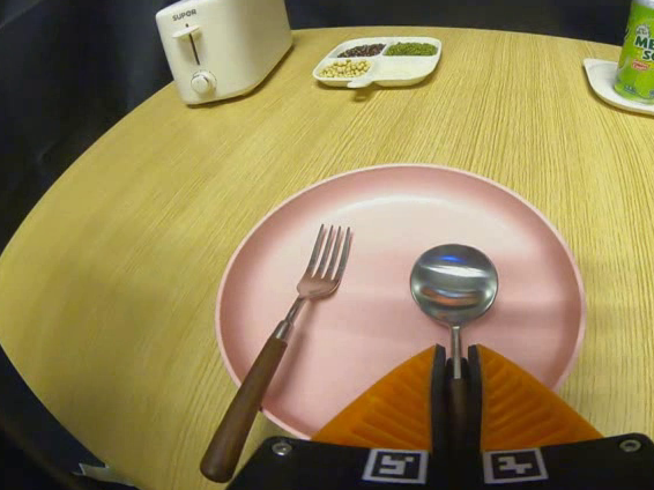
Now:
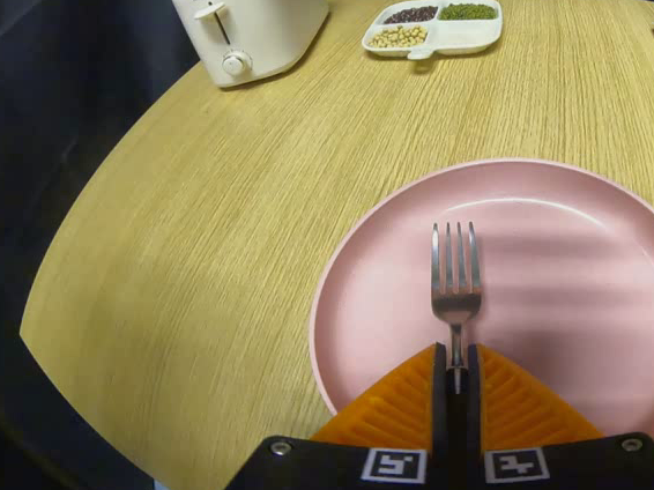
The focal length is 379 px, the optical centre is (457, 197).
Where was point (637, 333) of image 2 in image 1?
[519, 323]
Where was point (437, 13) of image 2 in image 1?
[384, 49]
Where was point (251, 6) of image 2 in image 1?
[222, 32]
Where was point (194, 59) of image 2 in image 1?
[168, 77]
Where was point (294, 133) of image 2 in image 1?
[241, 145]
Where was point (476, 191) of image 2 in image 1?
[380, 193]
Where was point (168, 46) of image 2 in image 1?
[146, 62]
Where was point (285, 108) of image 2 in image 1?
[239, 125]
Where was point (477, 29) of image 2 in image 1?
[416, 64]
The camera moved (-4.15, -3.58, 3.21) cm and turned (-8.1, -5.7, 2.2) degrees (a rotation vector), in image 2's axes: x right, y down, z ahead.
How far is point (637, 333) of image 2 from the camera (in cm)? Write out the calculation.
Match in image 1: (519, 323)
Lens distortion: too large to triangulate
Depth ≈ 17.5 cm
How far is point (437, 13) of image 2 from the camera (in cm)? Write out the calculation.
Match in image 1: (384, 49)
Lens distortion: too large to triangulate
Depth ≈ 43.4 cm
